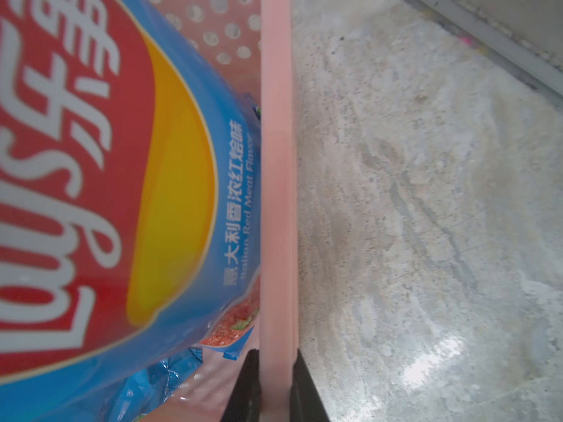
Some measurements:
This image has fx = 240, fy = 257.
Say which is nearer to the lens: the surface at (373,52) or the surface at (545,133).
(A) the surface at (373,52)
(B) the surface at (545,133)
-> B
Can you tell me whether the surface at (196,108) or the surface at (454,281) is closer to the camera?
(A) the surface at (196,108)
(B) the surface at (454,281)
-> A
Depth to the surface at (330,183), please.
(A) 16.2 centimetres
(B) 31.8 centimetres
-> A
